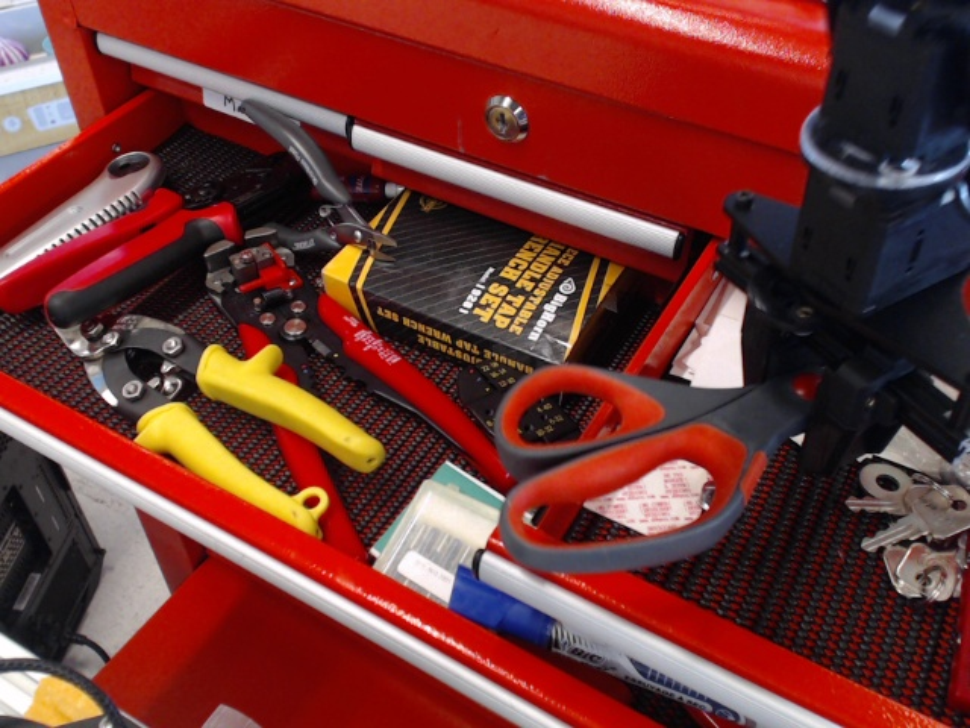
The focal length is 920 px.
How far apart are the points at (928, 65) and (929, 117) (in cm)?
1.4
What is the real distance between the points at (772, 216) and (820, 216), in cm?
3.7
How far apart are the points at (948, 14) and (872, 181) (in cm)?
3.8
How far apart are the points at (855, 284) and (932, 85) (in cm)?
5.7
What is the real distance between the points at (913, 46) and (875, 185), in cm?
3.2
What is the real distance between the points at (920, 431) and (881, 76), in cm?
9.7
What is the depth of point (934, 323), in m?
0.242
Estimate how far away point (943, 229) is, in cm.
23.9
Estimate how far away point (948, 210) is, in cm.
23.4
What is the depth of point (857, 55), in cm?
21.1
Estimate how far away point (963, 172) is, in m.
0.217
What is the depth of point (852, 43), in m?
0.211
